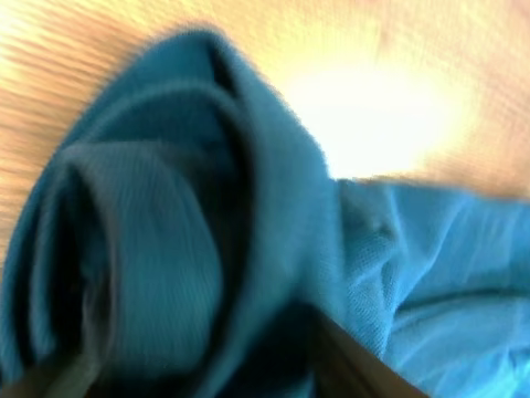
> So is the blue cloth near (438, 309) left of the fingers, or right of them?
right
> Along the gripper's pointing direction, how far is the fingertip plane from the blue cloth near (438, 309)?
0.099 m
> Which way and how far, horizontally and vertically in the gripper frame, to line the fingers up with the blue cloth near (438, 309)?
right 0.141 m and down 0.087 m
